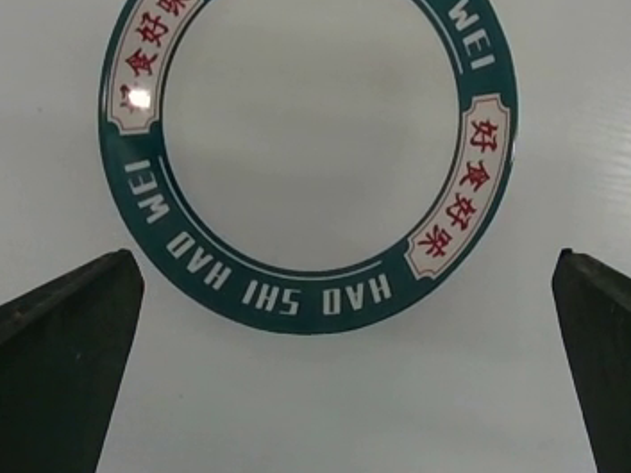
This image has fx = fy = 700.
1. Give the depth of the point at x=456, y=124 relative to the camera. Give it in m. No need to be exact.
0.28
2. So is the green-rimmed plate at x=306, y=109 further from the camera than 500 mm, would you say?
no
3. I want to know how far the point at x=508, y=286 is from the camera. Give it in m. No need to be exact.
0.28
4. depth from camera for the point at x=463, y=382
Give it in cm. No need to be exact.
29
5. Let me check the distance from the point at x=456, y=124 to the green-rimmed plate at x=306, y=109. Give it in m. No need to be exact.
0.06
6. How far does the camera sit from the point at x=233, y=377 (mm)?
328
